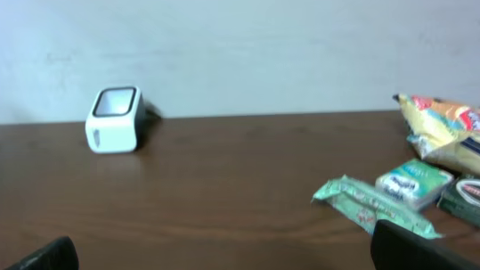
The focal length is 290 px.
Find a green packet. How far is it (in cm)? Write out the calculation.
Position in the image: (367, 207)
Edge pixels: (368, 231), (388, 196)
Size in the image = √((388 − 368)² + (231 − 196)²) = 40 px
Physical size ≈ 4.3 cm
Depth = focal length × physical size / size in the image = 290 × 4.3 / 40 = 31.2 cm
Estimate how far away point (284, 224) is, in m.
0.334
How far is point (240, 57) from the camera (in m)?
0.552
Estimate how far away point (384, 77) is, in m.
0.538
